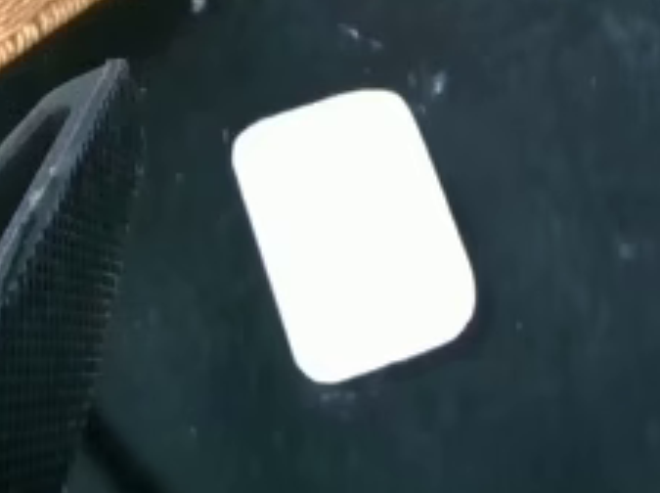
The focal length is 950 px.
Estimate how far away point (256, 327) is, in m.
0.299
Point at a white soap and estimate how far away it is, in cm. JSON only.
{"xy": [344, 198], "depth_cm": 29.7}
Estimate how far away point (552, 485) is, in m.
0.293
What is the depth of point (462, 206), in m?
0.325
